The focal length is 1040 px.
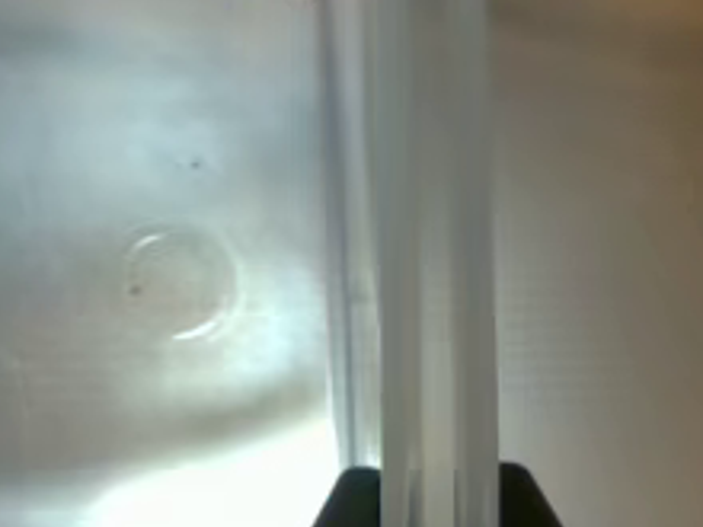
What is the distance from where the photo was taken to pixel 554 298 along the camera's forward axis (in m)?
0.20

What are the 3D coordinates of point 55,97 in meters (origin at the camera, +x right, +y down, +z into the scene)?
(-0.048, -0.027, 0.171)

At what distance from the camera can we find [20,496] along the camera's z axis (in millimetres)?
184

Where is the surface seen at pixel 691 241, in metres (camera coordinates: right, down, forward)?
(0.064, -0.004, 0.191)

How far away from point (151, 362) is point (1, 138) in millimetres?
45

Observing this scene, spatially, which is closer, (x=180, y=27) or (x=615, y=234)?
(x=180, y=27)

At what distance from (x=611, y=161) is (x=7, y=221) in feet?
0.34

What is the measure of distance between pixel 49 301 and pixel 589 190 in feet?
0.31

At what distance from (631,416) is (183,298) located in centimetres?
9.8

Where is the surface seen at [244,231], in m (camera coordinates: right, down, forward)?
(-0.017, -0.005, 0.167)

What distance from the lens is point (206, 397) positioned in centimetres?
17.7

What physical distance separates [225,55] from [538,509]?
0.324 ft

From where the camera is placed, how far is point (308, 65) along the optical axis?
0.512 feet

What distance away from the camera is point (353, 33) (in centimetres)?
15.3

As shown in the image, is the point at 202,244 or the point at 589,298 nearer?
the point at 202,244

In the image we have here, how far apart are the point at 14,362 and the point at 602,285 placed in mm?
105

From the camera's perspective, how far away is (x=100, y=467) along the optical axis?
0.18 m

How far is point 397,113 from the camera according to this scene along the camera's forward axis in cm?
15.8

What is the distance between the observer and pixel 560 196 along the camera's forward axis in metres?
0.18

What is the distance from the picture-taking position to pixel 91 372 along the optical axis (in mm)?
176
